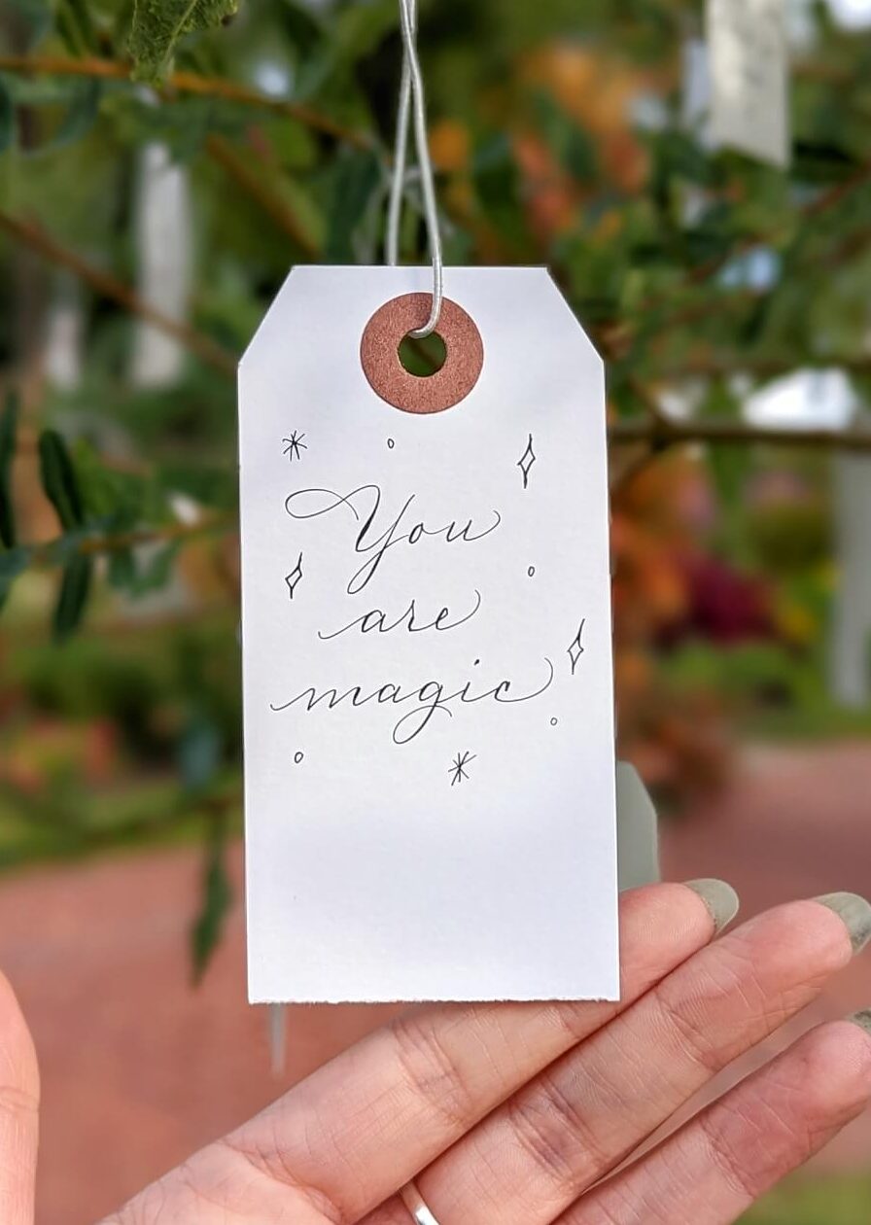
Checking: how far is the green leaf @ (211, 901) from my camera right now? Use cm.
around 33.5 cm

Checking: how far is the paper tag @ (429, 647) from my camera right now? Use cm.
around 24.5 cm

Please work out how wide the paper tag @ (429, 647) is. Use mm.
around 47 mm

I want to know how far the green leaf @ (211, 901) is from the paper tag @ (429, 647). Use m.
around 0.108 m

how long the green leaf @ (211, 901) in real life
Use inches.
around 1.1 in

